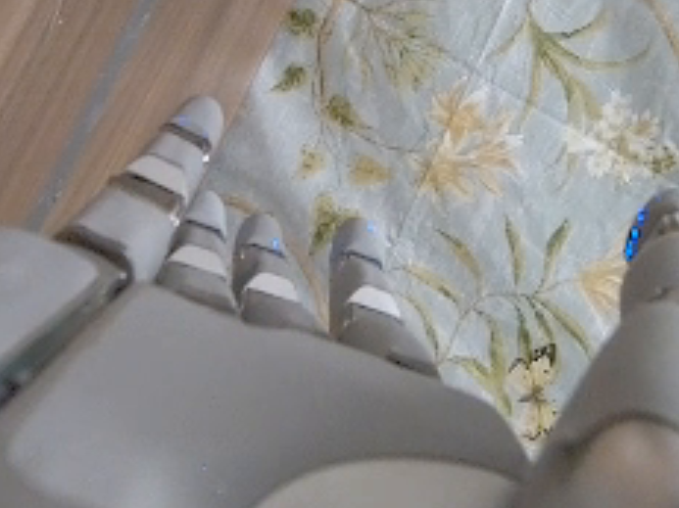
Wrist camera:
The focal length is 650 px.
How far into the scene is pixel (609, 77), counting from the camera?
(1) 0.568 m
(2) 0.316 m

(1) 0.568 m

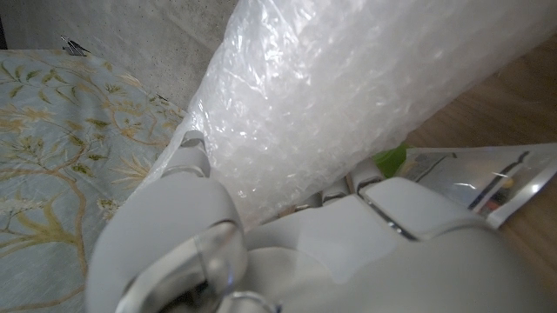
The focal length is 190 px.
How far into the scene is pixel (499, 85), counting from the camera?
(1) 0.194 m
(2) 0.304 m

(1) 0.194 m

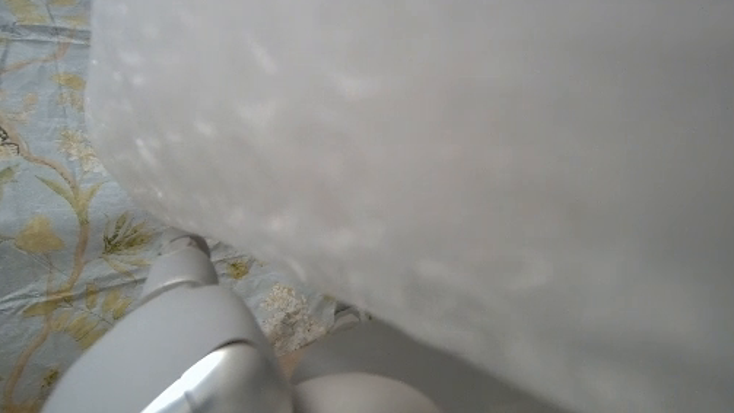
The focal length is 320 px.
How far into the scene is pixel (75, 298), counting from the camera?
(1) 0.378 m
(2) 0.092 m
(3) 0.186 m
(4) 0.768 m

(1) 0.378 m

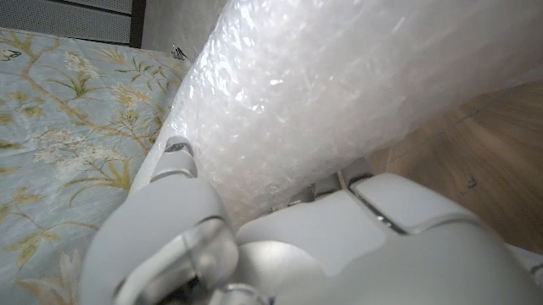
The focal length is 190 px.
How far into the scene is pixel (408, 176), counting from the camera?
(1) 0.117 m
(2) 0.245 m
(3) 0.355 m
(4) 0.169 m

(3) 0.355 m

